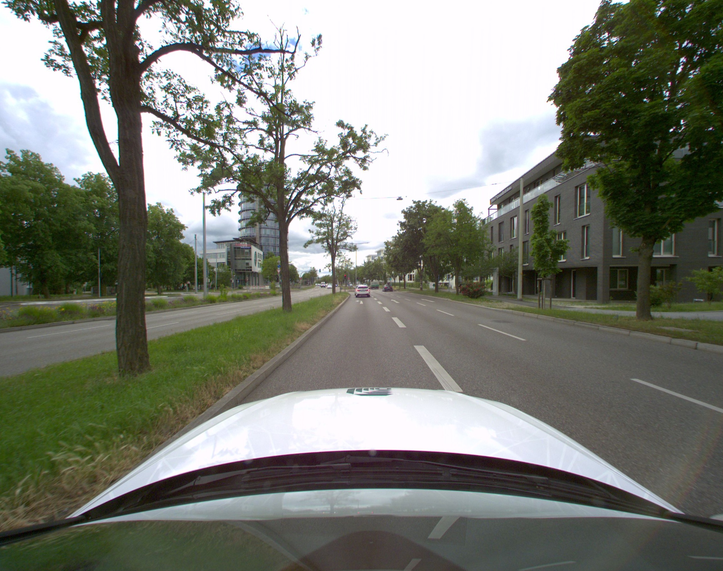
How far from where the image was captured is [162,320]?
1420cm

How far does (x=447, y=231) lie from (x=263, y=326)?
2095cm

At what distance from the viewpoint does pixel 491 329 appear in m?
9.09

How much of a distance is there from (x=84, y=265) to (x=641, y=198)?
4584 centimetres

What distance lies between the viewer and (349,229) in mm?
31398

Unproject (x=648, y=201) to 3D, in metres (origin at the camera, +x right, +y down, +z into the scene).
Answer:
(9.62, -2.77, 9.01)

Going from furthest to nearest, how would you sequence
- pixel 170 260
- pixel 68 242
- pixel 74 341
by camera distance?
pixel 170 260 > pixel 68 242 > pixel 74 341

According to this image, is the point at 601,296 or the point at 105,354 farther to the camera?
the point at 601,296

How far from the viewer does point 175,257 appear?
42195 millimetres

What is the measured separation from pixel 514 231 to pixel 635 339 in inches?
1218

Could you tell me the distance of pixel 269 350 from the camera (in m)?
5.77

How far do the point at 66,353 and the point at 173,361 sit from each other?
4470 millimetres

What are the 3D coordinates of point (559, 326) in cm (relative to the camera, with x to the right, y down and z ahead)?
(694, 140, 948)

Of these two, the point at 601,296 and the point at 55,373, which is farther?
the point at 601,296

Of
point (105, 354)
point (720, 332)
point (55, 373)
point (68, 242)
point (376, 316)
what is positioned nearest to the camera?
point (55, 373)

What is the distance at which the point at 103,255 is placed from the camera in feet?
112

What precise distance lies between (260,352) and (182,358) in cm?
132

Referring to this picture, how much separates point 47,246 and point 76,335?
30035 millimetres

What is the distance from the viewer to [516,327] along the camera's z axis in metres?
9.33

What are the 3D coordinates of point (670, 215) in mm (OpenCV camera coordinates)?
(9457, -2128, 8225)

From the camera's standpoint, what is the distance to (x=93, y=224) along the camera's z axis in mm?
33222

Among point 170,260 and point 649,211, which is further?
point 170,260

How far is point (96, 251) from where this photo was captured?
111 feet
